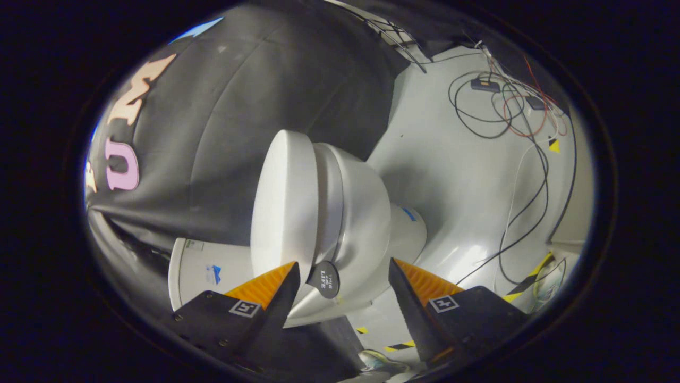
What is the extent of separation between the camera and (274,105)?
18.69 inches

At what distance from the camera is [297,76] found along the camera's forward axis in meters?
0.430

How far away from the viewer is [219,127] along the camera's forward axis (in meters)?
0.437

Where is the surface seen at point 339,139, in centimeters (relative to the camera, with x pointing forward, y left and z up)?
(66.8, 2.0, 27.2)

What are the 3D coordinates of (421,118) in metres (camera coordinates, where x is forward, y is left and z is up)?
(0.549, -0.288, 0.344)

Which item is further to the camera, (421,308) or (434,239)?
(434,239)

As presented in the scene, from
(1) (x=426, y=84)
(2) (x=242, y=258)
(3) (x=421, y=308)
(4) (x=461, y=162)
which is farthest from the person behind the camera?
(1) (x=426, y=84)

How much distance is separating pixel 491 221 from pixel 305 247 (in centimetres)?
39.6

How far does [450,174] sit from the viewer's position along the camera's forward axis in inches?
16.69

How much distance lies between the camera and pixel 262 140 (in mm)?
541

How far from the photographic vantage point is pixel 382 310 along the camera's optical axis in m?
0.432

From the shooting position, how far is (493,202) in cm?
29.5

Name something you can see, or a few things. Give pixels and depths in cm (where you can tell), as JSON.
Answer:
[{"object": "white bowl", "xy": [367, 213]}, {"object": "pale floor", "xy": [451, 175], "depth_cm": 42.0}, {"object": "tank", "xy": [204, 269]}]

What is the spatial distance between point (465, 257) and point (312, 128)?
0.668 meters

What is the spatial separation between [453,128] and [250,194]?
81.2cm

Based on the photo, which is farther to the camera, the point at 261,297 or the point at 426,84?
the point at 426,84

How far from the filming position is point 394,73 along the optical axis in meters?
0.652

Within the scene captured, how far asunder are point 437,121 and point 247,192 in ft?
2.617
